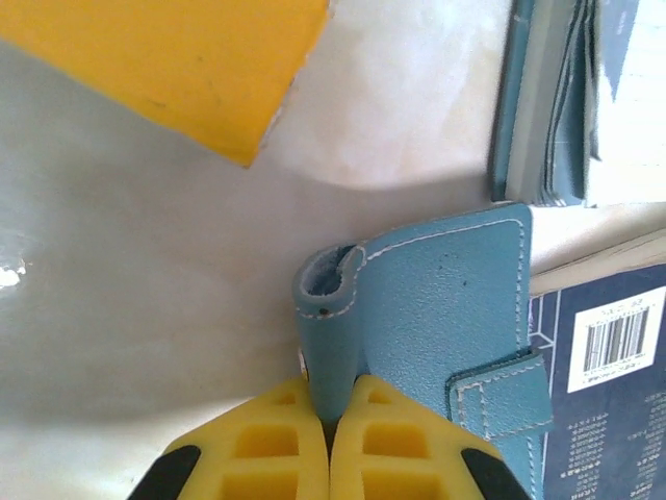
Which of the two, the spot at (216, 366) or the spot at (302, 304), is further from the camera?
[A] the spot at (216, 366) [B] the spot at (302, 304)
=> A
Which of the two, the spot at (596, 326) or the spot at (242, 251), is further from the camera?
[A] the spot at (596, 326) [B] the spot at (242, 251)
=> A
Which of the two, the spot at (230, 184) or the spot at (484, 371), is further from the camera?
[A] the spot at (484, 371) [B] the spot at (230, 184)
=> A
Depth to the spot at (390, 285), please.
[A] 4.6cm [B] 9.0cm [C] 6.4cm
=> B
